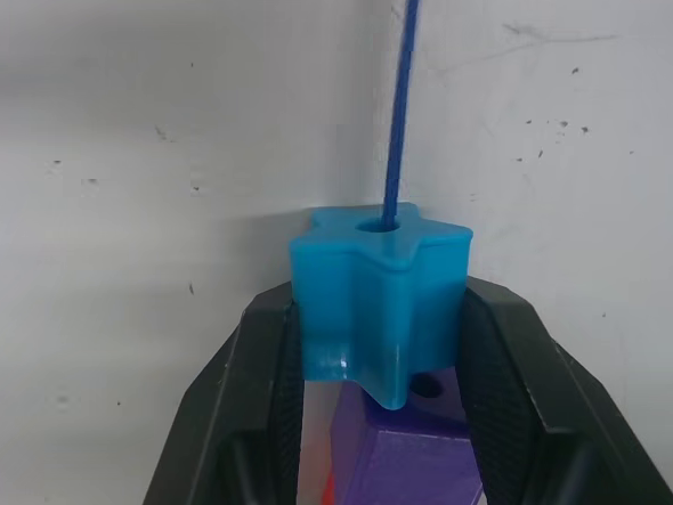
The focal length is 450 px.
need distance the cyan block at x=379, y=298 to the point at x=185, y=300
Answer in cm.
5.2
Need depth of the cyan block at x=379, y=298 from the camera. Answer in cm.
7.5
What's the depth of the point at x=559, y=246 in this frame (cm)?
10.5
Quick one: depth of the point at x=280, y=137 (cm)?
9.2
